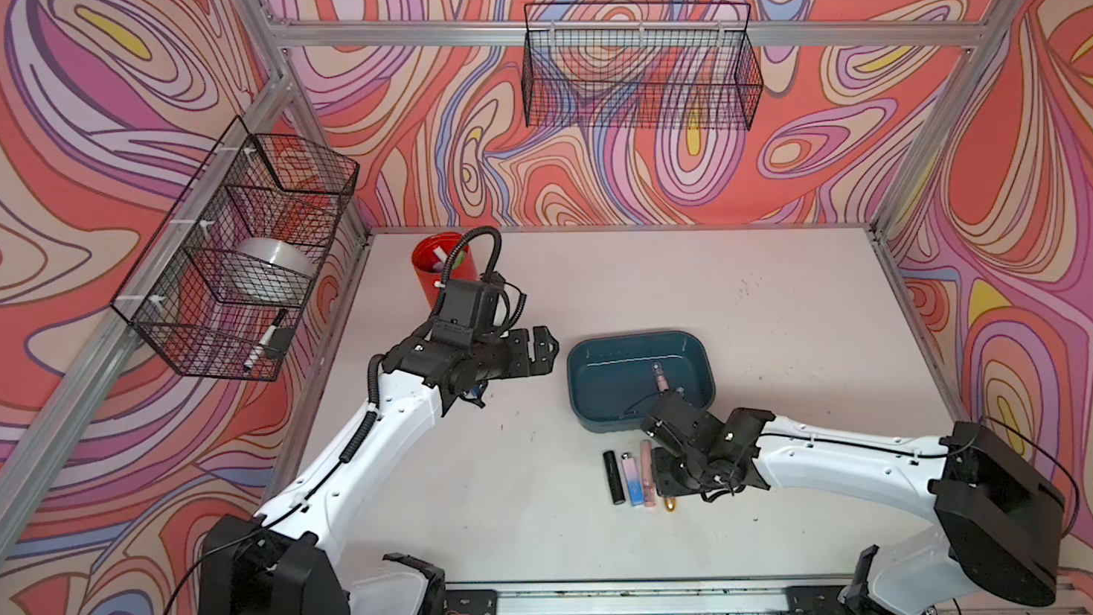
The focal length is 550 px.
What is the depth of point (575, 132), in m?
1.09
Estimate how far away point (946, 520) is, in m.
0.43
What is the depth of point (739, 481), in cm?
59.6
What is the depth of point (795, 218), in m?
1.26
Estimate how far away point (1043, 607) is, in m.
0.43
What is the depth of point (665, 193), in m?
1.21
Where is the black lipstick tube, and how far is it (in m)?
(615, 483), 0.858 m
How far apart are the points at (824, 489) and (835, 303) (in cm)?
63.9
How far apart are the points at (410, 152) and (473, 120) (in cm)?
15.9
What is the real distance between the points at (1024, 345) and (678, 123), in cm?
69.4
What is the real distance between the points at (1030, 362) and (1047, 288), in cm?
11.9
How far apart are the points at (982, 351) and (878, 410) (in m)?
0.21
